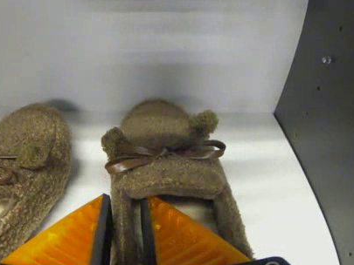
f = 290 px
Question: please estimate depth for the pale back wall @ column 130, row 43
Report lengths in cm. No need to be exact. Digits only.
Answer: 23

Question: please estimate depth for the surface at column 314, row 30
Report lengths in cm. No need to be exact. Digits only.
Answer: 22

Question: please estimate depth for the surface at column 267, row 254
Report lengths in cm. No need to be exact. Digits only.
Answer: 19

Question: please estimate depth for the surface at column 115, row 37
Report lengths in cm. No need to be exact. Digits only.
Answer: 23

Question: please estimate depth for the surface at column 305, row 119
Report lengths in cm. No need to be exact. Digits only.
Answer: 25

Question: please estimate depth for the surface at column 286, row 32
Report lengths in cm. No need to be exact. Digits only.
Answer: 24

